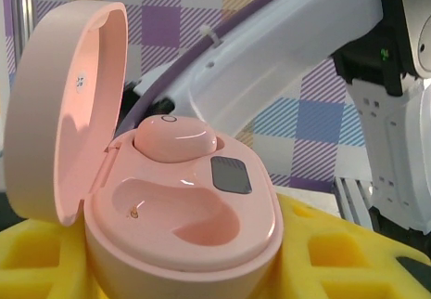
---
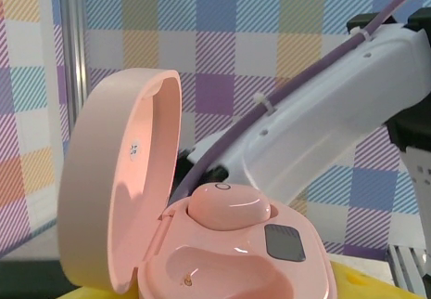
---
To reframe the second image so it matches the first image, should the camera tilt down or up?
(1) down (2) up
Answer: 1
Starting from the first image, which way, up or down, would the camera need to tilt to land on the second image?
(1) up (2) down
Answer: 1
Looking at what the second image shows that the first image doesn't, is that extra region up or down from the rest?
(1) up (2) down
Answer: 1
